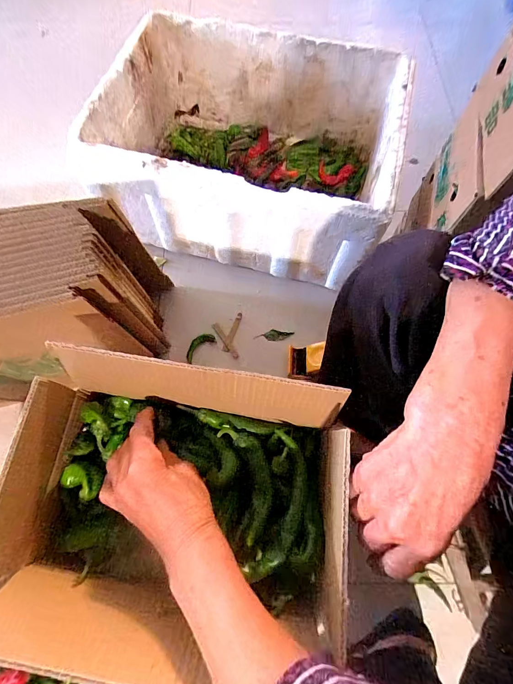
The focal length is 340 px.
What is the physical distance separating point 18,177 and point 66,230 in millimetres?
1180

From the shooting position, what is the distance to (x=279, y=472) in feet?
1.204

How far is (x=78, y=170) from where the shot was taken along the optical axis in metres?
0.612

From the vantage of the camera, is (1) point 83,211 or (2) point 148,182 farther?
(2) point 148,182

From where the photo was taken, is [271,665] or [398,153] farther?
[398,153]

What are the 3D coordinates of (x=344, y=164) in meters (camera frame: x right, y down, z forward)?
(0.193, -0.389, 0.754)

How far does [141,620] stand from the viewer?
11.43 inches

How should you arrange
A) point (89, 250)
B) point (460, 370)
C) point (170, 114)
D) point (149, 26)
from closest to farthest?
point (460, 370)
point (89, 250)
point (149, 26)
point (170, 114)

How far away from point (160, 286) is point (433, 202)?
1.637ft

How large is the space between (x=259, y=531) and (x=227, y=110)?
0.804 m

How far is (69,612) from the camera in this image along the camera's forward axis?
0.933 feet

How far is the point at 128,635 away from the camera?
273 millimetres

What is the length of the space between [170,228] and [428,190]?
1.549ft

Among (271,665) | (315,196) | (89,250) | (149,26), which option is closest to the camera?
(271,665)

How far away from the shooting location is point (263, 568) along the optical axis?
32.1 centimetres

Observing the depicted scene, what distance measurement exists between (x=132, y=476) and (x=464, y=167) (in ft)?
1.875

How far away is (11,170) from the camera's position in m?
1.205

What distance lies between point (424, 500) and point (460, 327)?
0.424ft

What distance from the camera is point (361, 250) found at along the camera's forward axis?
0.596 metres

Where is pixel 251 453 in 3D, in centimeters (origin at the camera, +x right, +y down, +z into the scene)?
(-0.6, 12.0, 36.8)

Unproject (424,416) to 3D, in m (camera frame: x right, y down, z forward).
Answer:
(0.120, 0.053, 0.246)

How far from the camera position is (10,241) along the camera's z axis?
361 mm

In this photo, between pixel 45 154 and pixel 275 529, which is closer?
pixel 275 529
